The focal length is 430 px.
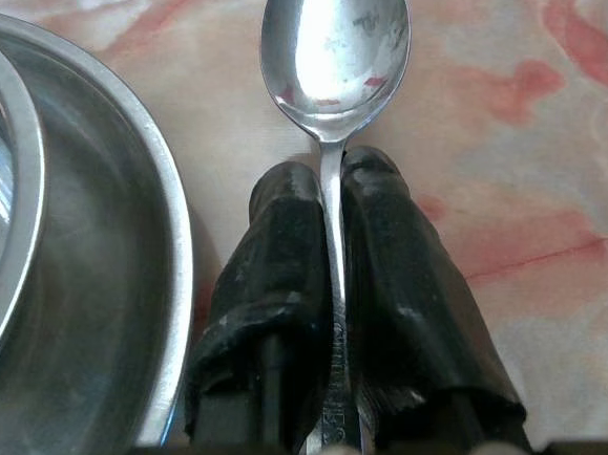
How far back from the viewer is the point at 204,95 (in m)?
0.147

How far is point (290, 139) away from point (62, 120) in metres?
0.067

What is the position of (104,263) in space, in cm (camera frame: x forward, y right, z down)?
(11.3, -5.3, 1.0)

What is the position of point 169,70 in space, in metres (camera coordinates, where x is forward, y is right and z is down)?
(0.154, -0.050, -0.058)

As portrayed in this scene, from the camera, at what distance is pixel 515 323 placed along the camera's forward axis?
0.372 feet

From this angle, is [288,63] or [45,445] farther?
[288,63]

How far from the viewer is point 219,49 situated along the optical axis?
159 millimetres

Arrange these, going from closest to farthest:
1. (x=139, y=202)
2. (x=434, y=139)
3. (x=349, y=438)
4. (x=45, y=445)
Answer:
(x=349, y=438), (x=45, y=445), (x=139, y=202), (x=434, y=139)

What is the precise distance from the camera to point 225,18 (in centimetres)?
16.8

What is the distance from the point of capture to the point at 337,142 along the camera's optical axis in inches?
4.68

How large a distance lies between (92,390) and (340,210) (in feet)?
0.230

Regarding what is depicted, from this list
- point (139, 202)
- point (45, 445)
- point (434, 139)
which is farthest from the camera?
point (434, 139)

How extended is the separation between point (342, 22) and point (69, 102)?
0.082 m

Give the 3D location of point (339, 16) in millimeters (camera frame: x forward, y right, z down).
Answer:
(113, 10, -58)

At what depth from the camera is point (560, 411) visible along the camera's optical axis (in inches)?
4.11

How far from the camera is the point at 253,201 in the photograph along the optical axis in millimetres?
98

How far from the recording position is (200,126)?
140 mm

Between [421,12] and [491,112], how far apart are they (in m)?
0.057

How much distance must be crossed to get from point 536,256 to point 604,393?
0.126 feet

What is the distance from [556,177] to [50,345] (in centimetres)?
15.4

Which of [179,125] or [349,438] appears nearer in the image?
[349,438]

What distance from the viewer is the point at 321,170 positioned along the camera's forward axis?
11.4 cm

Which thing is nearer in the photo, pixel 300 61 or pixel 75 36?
pixel 300 61
